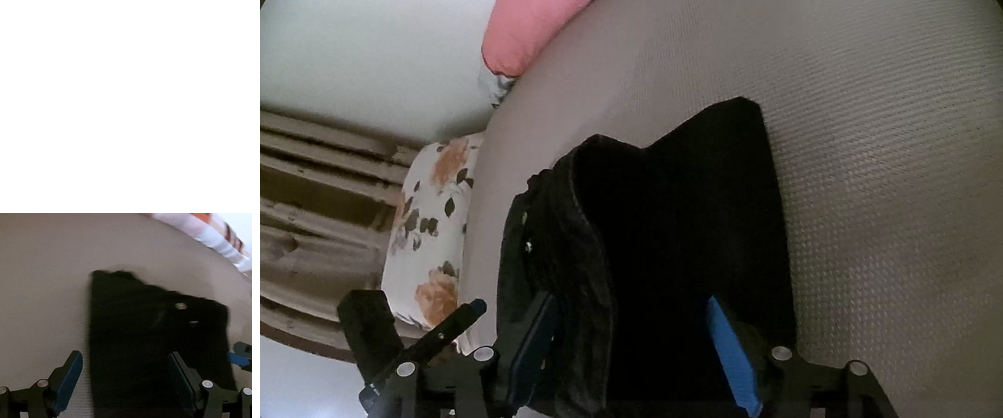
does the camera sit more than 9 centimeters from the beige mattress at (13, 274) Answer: Yes.
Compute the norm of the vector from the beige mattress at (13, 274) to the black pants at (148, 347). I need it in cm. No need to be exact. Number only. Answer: 21
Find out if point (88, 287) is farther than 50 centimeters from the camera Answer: No.
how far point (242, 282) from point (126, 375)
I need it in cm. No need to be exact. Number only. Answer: 71
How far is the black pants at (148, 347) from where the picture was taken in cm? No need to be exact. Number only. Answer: 17
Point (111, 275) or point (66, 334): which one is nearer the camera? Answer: point (66, 334)
